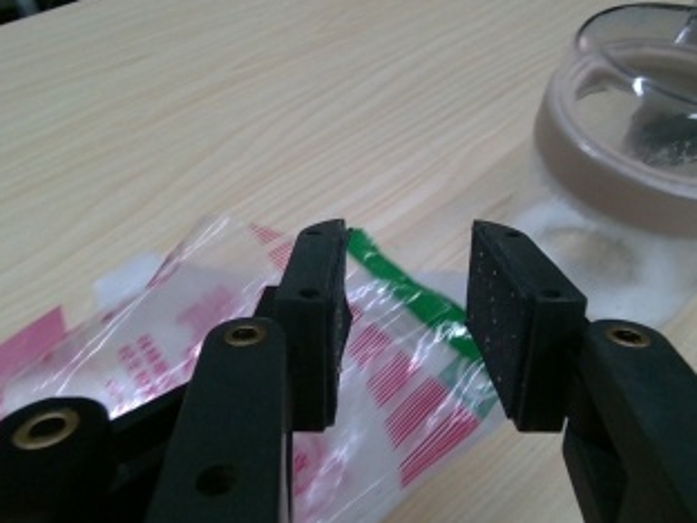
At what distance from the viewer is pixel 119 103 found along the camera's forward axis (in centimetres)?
31.6

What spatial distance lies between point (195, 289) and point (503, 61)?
27.0cm

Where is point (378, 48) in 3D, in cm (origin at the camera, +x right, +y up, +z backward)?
(2.2, 15.1, -34.2)

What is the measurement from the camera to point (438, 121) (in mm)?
290

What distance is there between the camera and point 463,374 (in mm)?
137

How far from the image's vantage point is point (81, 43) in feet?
1.19

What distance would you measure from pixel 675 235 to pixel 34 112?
0.35m

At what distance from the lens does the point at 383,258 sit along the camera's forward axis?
0.538 ft

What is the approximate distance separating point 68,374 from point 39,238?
0.440ft

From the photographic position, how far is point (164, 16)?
0.38 metres

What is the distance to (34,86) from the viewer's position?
0.33m

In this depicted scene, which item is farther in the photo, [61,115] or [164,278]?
[61,115]

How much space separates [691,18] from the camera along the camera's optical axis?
0.16 metres

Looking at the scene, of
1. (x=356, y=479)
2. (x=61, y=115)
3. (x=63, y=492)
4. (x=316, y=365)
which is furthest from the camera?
(x=61, y=115)

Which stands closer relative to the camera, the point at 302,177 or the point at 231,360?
the point at 231,360

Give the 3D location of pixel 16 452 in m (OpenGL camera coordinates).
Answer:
(-0.037, -0.021, -0.056)

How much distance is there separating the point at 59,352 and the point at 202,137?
0.568ft

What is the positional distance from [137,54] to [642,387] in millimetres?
381

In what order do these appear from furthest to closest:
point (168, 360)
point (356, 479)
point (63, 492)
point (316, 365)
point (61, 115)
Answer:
point (61, 115)
point (168, 360)
point (356, 479)
point (316, 365)
point (63, 492)

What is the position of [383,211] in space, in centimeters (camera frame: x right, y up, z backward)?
(1.8, 2.6, -24.9)

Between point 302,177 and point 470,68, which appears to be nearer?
point 302,177

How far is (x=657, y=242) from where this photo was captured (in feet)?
0.49

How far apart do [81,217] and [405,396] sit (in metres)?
0.20
